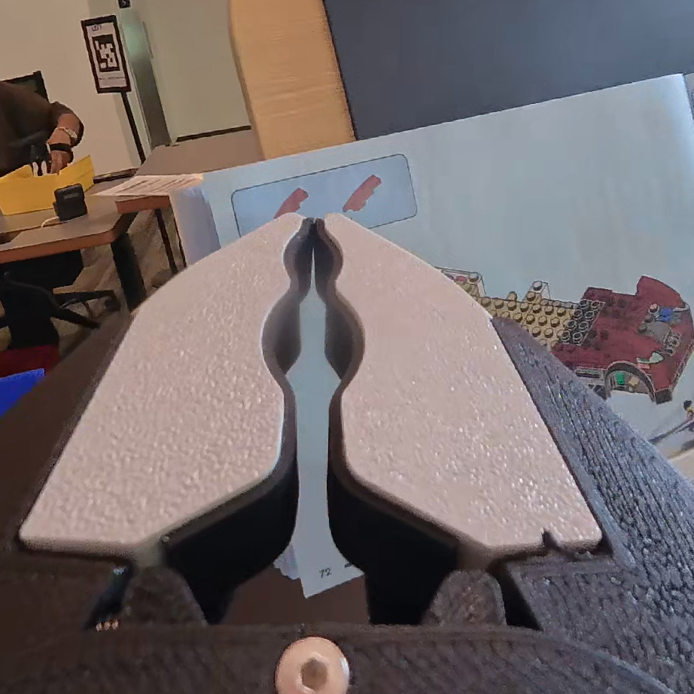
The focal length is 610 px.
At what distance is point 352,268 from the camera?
0.11m

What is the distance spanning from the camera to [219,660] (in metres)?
0.06

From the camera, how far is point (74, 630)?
0.06 m

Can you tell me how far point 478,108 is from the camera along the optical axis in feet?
0.65

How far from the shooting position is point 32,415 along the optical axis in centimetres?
7.8

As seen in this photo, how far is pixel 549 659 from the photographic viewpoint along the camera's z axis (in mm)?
57

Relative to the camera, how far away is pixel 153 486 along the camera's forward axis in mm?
71

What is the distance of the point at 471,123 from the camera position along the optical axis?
0.593ft

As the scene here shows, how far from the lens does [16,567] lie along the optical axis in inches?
2.51
